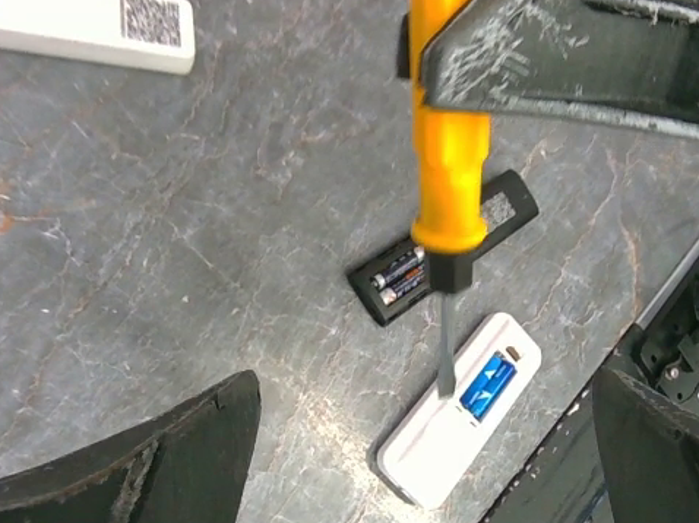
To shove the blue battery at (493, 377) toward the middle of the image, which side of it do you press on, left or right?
Right
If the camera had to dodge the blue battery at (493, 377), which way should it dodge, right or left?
Left
